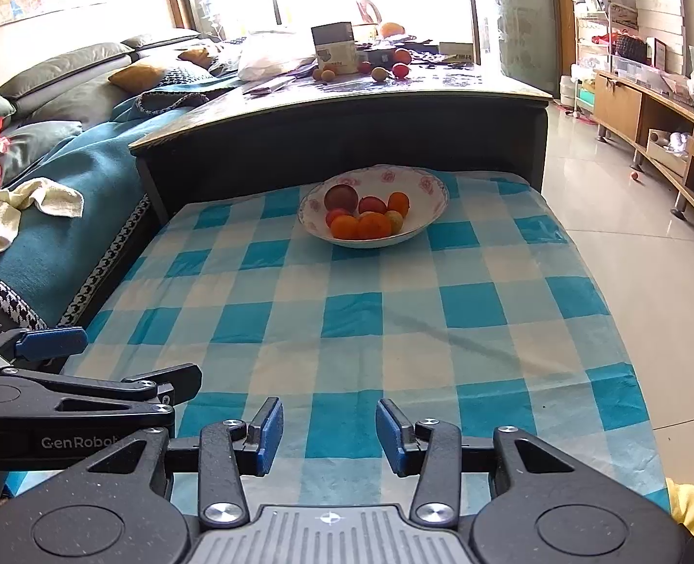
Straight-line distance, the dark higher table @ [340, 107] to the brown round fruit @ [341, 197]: 12.7cm.
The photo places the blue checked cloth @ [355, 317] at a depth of 32.1cm.
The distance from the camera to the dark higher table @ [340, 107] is 43.1cm.
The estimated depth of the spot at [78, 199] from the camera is 38.2cm.
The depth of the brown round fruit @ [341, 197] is 42.4cm.
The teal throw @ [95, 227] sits 41.5cm from the camera.
